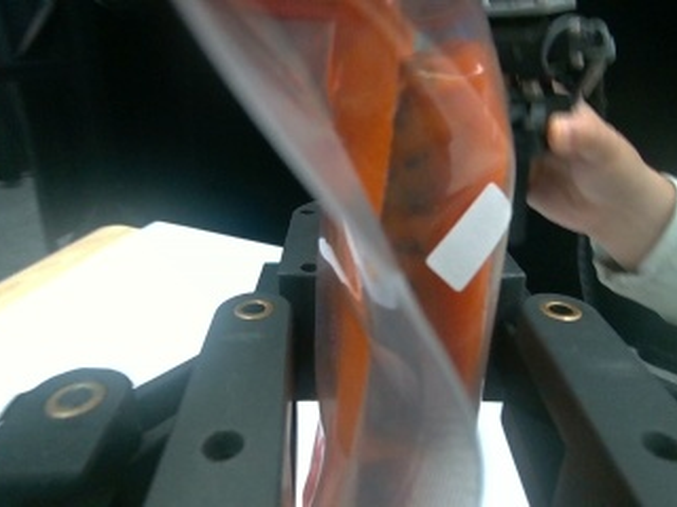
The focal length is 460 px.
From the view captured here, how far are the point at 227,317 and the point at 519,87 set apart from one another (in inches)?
11.10

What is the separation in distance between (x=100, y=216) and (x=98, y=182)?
0.100 m

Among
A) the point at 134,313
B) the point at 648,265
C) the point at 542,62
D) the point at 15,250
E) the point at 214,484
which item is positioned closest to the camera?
the point at 214,484

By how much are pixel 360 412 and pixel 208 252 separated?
0.498 metres

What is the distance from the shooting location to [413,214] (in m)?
0.073

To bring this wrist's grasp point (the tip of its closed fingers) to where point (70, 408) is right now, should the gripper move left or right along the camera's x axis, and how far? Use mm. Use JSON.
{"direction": "left", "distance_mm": 42}

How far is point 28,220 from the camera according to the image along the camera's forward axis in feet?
6.495

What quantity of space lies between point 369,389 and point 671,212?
0.301 meters

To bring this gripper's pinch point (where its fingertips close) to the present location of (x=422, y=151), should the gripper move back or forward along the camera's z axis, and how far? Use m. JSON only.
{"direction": "back", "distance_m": 0.035}

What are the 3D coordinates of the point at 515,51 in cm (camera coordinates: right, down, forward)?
(11.2, -12.8, 28.5)

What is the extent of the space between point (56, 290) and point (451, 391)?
19.49 inches

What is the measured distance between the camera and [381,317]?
7.4 centimetres

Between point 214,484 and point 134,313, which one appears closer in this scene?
point 214,484

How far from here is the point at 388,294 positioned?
73mm

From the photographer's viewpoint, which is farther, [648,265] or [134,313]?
[134,313]

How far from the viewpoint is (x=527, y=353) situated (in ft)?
0.236

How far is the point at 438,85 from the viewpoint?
0.234ft

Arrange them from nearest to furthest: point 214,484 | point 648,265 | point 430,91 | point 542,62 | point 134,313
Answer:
point 214,484 < point 430,91 < point 542,62 < point 648,265 < point 134,313

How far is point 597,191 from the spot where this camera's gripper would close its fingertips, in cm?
23.4

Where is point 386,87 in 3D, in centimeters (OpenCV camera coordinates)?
(0.7, -2.6, 7.1)

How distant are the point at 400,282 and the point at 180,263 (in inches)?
19.37

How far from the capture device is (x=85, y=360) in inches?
15.08

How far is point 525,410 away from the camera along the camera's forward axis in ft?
0.244

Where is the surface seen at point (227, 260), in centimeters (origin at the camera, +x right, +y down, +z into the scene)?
(-12.8, 0.9, 53.7)

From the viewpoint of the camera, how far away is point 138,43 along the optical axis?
1003 mm

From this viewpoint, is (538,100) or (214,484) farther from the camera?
(538,100)

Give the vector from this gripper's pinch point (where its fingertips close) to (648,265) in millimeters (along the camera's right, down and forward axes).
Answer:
(201, 12, 193)
